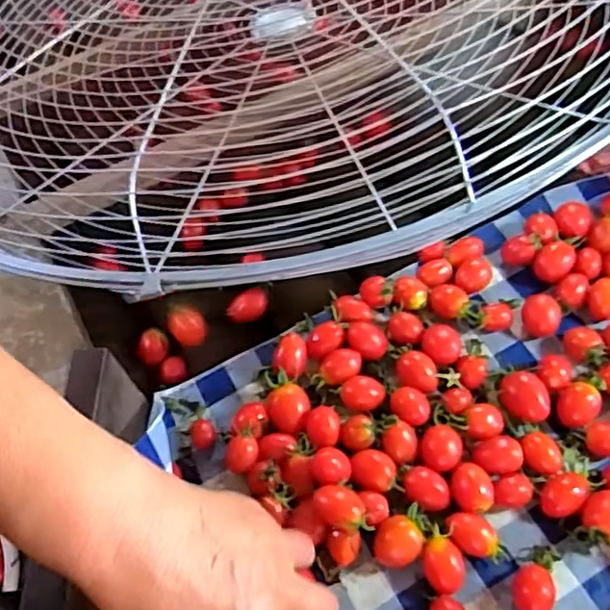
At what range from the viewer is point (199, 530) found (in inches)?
11.48

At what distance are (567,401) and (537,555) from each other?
10.1cm

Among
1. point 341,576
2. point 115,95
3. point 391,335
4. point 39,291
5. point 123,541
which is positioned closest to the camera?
point 123,541

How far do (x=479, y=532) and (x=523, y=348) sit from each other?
14.3 cm

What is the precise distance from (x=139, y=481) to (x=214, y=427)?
16.3 centimetres

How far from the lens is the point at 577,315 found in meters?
0.47

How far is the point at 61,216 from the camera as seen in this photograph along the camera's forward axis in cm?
53.3

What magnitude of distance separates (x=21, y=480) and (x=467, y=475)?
0.26m

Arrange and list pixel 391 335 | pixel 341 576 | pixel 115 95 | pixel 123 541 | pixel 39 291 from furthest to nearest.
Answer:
1. pixel 115 95
2. pixel 39 291
3. pixel 391 335
4. pixel 341 576
5. pixel 123 541

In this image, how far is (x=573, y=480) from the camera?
397mm

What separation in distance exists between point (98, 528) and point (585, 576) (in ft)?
0.94

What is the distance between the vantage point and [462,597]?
377 mm

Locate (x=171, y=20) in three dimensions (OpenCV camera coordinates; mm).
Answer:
(-129, -276, 622)

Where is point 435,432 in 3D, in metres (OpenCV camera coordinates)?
(0.085, 0.083, 0.416)

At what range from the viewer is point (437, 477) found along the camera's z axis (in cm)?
40.3

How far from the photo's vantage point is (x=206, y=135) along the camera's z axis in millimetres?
583

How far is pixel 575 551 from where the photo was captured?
38.8cm

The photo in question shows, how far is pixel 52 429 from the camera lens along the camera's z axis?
0.902ft

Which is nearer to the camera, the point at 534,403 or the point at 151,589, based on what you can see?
the point at 151,589

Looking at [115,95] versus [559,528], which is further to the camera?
[115,95]

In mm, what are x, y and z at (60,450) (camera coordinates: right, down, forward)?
(-103, 62, 271)

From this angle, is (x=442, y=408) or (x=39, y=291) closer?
(x=442, y=408)

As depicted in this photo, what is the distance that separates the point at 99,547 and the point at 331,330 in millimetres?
239
